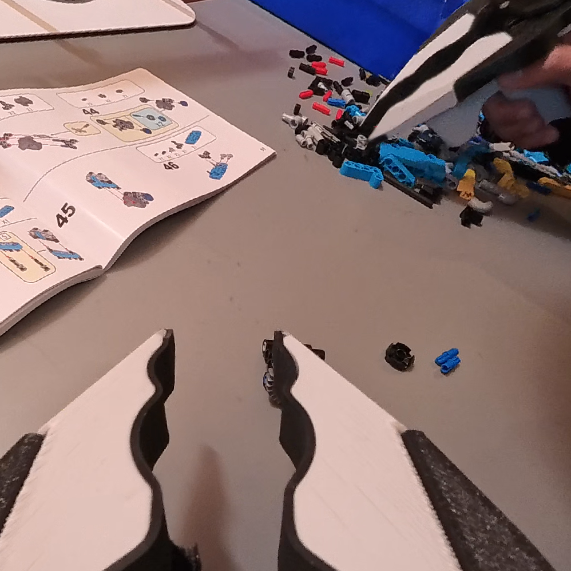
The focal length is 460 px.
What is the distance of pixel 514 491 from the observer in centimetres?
22.6

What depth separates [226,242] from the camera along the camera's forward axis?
28.2 cm

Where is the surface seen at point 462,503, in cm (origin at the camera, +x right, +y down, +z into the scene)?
(3.0, 3.7, 7.6)

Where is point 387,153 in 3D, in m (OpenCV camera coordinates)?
(0.077, -0.098, 0.409)

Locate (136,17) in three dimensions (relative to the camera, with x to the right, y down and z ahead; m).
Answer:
(-0.133, -0.222, 0.440)

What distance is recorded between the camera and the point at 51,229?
0.231 meters

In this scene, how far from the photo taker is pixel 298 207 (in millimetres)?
334

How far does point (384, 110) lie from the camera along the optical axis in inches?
15.96

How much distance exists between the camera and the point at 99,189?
251 mm

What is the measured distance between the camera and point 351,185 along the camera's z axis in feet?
1.236

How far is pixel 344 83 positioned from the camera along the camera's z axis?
0.500 metres

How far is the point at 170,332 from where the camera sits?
0.139 m
